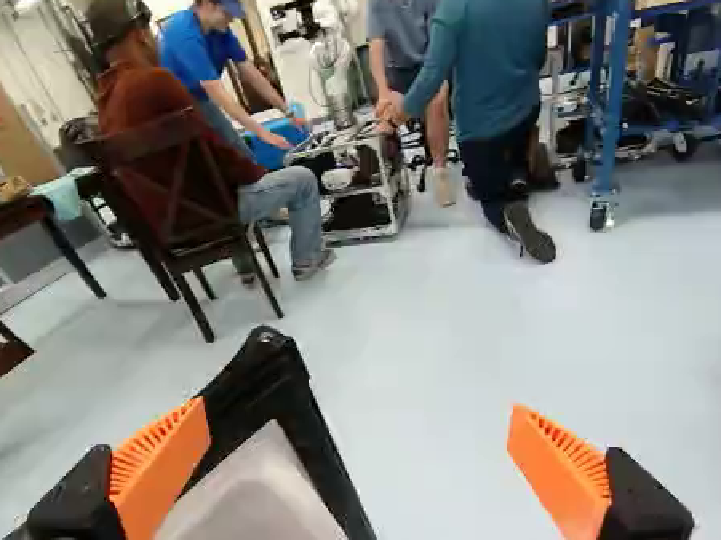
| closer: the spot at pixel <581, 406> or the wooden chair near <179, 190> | The spot at pixel <581, 406> |
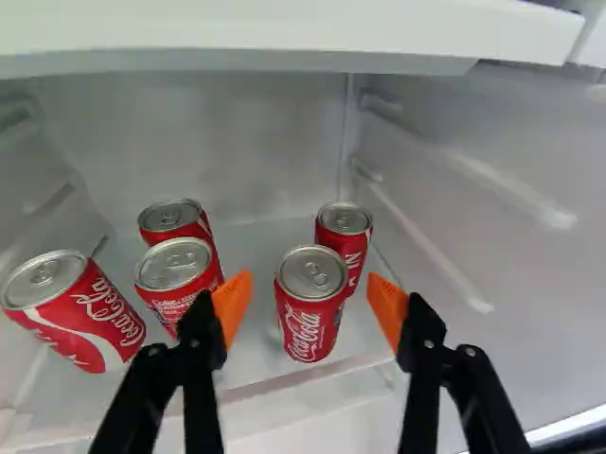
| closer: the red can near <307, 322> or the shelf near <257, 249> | The red can |
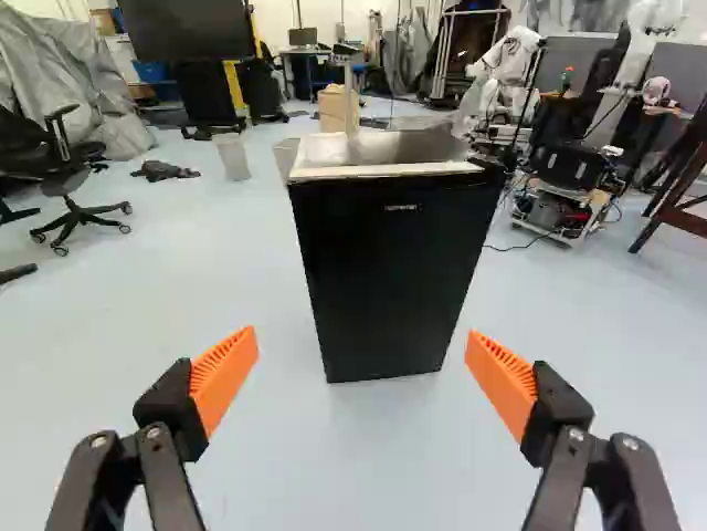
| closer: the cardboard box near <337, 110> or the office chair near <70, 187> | The office chair |
